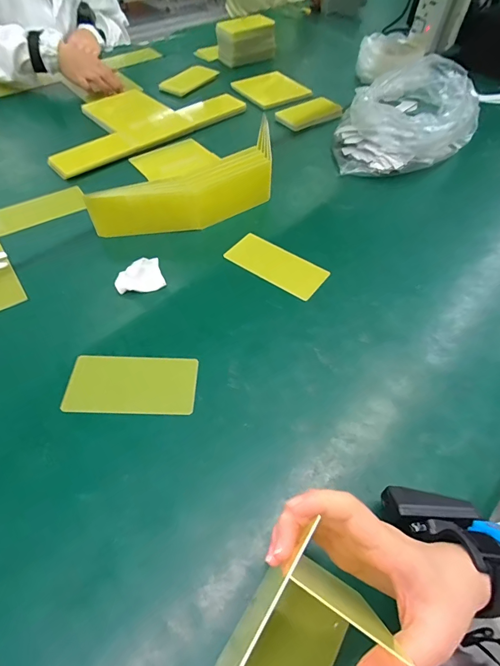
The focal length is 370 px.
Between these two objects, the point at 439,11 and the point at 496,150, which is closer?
the point at 496,150

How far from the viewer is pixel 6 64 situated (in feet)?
2.449

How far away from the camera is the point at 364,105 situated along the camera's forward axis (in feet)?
2.008

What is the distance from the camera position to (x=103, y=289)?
484 mm

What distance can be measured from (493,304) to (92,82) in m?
0.868

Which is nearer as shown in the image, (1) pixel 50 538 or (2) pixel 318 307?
(1) pixel 50 538

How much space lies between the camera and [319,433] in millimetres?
379

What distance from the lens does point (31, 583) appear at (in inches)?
11.59

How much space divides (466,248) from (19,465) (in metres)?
0.626

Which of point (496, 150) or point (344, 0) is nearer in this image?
point (496, 150)

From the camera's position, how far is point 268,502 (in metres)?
0.334

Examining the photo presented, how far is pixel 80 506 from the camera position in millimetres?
330

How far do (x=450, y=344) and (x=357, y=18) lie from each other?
49.61 inches

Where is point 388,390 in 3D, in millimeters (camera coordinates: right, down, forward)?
(153, 63, 406)

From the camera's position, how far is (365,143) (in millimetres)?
669

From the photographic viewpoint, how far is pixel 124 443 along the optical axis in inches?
14.35

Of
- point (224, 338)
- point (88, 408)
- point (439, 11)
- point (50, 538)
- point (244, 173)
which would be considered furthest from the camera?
point (439, 11)

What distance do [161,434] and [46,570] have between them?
0.138 metres

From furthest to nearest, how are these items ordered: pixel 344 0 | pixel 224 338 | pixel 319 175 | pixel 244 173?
1. pixel 344 0
2. pixel 319 175
3. pixel 244 173
4. pixel 224 338

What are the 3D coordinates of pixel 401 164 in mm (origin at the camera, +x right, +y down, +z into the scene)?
(275, -306, 669)

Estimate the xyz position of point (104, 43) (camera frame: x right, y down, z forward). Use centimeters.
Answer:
(-38.3, -76.3, 97.1)

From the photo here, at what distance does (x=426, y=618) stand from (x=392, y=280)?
0.403 metres

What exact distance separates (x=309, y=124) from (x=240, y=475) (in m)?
0.715
